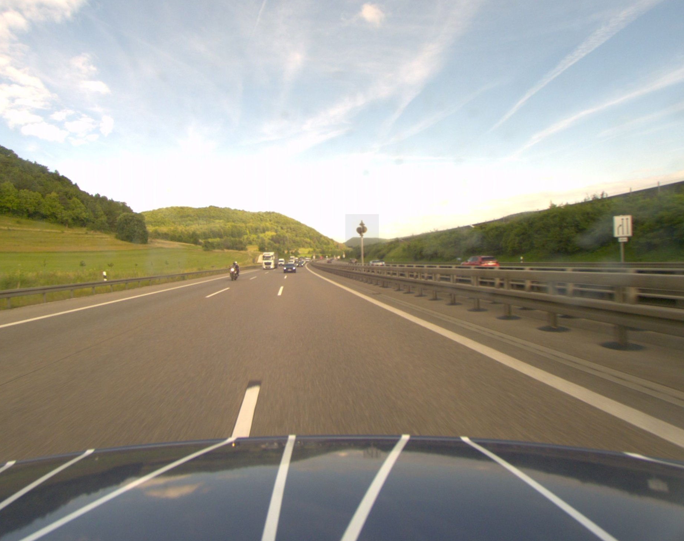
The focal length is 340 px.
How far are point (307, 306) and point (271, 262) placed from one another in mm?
64854

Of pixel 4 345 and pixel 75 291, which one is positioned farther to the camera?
pixel 75 291

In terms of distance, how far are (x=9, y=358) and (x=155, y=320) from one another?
4047 millimetres

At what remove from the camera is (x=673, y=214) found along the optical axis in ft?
93.9

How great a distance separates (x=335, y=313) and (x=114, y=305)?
966cm

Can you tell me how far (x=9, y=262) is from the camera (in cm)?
6326

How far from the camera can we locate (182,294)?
1752 cm

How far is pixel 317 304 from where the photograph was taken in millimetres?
12933

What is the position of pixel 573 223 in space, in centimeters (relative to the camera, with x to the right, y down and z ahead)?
(2201, -465, 3677)

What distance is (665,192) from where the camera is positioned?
38.3 meters

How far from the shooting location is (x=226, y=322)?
30.1 ft

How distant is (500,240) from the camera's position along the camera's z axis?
49192 mm

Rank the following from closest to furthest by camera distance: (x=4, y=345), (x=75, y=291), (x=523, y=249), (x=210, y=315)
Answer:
1. (x=4, y=345)
2. (x=210, y=315)
3. (x=75, y=291)
4. (x=523, y=249)

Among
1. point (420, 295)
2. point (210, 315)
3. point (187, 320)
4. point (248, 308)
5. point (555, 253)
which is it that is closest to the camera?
point (187, 320)

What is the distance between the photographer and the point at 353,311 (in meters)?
11.3

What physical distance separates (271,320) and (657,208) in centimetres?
3595

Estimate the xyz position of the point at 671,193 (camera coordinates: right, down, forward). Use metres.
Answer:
(26.48, -6.37, 32.20)

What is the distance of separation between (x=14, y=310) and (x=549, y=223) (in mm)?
45483

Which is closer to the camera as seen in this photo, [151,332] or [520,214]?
[151,332]

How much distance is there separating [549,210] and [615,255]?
42.5 feet

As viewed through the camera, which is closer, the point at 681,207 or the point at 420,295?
the point at 420,295

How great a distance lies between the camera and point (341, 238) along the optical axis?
26.7 m

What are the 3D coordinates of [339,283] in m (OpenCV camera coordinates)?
(-0.44, 0.94, 24.97)
